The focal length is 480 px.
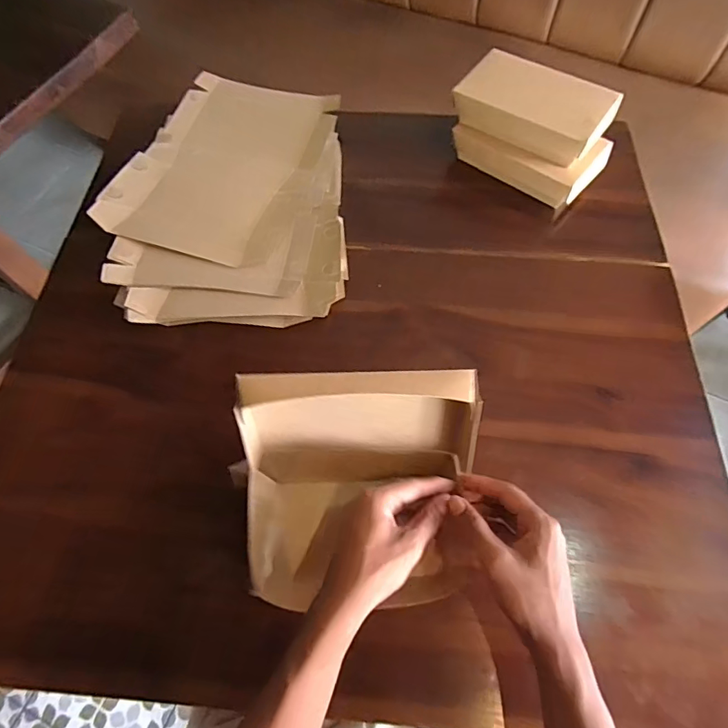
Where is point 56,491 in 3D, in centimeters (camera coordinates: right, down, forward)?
(-31.3, 13.0, 48.5)

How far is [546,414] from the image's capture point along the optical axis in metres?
0.51

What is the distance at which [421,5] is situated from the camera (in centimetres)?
131.3

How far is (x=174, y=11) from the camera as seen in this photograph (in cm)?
173.1

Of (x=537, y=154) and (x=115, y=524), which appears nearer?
(x=115, y=524)

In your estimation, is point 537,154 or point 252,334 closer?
point 252,334

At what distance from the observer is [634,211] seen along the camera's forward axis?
66.1cm

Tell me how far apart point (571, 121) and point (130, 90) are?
6.036 feet

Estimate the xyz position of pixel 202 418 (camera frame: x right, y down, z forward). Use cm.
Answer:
(-17.6, 6.0, 52.3)

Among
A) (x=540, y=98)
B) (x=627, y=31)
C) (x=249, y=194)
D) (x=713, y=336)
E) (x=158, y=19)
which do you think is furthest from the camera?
(x=158, y=19)

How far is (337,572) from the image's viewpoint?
1.196ft

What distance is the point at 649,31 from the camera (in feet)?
3.75

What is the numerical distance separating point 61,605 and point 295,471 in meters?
0.25

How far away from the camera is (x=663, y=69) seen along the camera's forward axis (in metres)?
1.18

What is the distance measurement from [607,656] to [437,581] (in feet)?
0.55

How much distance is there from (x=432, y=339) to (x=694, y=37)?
45.63 inches

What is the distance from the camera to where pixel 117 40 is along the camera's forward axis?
2.820ft

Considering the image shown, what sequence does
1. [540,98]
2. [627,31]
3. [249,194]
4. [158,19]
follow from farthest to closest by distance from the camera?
[158,19] → [627,31] → [249,194] → [540,98]

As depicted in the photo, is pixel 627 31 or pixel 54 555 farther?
pixel 627 31

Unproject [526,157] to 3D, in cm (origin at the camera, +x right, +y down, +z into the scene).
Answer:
(21.5, -27.2, 62.9)

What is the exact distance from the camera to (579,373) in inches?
19.90

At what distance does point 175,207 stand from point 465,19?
1074 mm

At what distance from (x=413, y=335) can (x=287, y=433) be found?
0.20 m
